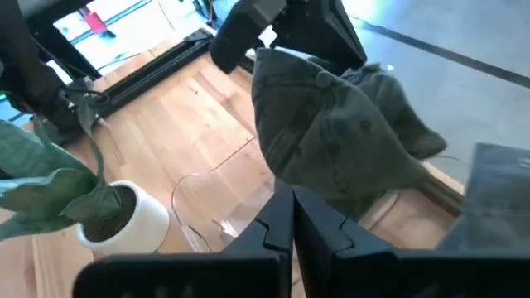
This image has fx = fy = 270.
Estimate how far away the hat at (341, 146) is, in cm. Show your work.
True span: about 15.8 cm
Edge pixels: (252, 96), (411, 186)
Apparent span = sqrt((411 - 252)^2 + (186 - 96)^2) = 183 px
Distance from the camera = focal length * true span / apparent span = 270 * 15.8 / 183 = 23.3 cm
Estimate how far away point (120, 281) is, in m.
0.035
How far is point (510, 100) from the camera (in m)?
1.299
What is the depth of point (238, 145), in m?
0.471
